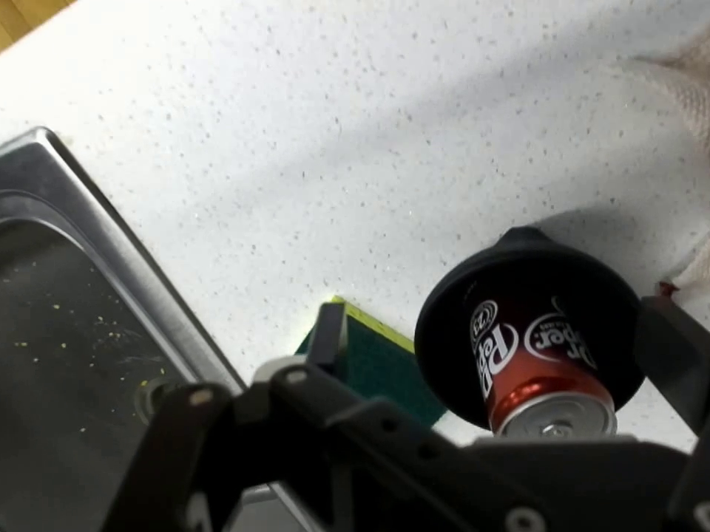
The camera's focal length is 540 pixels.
Input: Can you tell me whether the bowl located at column 450, row 344 or the surface at column 280, row 318 is closer to the camera?
Output: bowl located at column 450, row 344
Input: Give the pixel coordinates of a can.
Output: column 541, row 369
